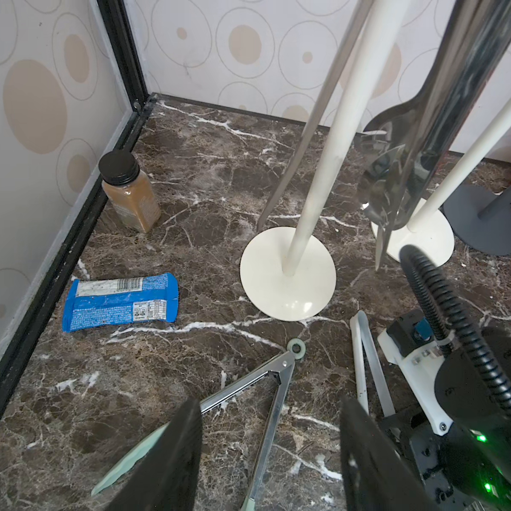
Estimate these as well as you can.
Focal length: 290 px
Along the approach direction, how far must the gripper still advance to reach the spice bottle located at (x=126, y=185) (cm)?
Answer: 27.6cm ahead.
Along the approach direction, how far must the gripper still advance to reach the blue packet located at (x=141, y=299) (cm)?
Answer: 23.4cm ahead.
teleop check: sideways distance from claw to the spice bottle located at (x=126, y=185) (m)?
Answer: It comes to 0.170m to the left.
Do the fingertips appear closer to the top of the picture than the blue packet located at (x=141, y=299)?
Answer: No.
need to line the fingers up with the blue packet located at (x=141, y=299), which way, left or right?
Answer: From what I can see, left.
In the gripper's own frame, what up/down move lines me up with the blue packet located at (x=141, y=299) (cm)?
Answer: You'd move 12.0cm down.
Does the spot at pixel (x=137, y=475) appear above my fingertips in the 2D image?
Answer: No.
